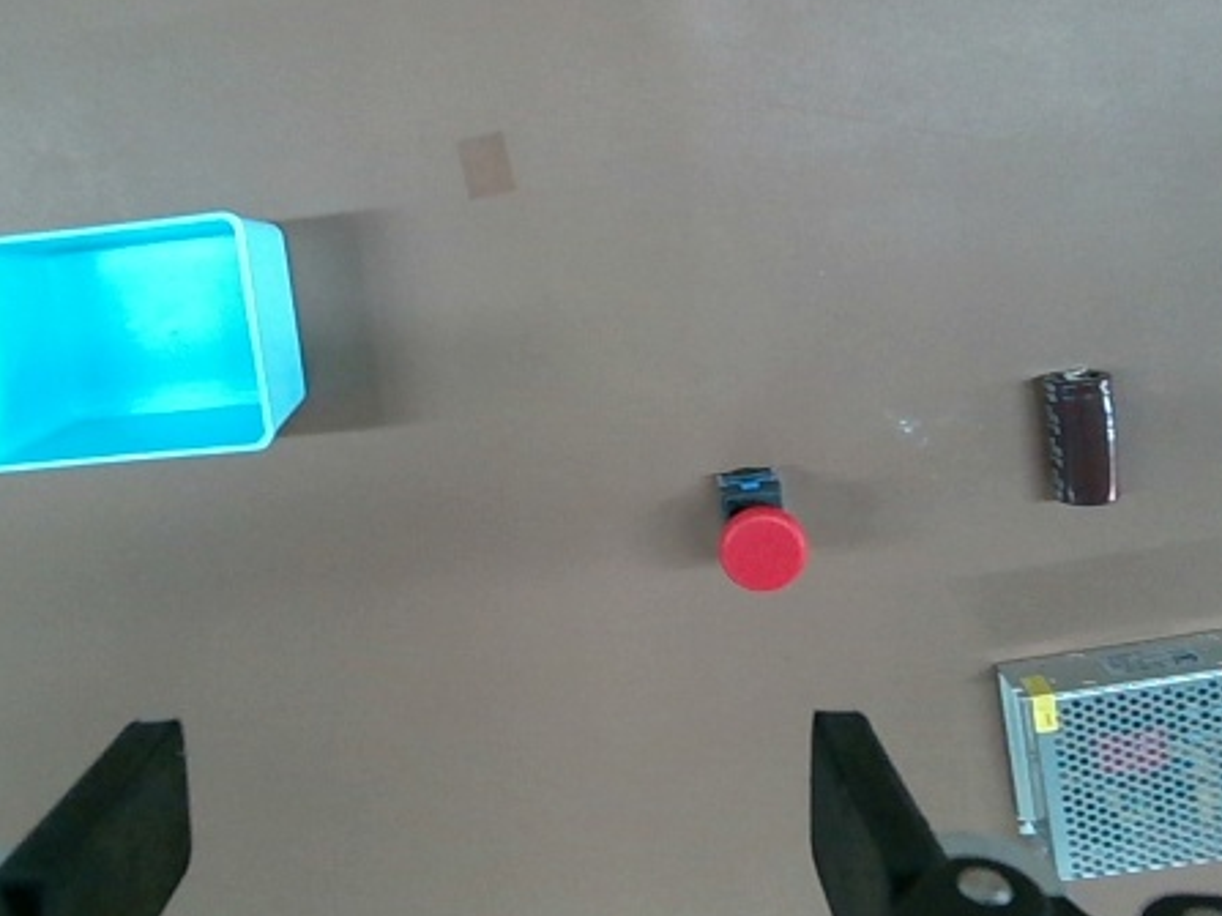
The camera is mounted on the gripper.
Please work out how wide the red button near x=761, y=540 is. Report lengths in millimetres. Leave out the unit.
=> 38
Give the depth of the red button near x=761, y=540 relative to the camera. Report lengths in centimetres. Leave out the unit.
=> 46.4
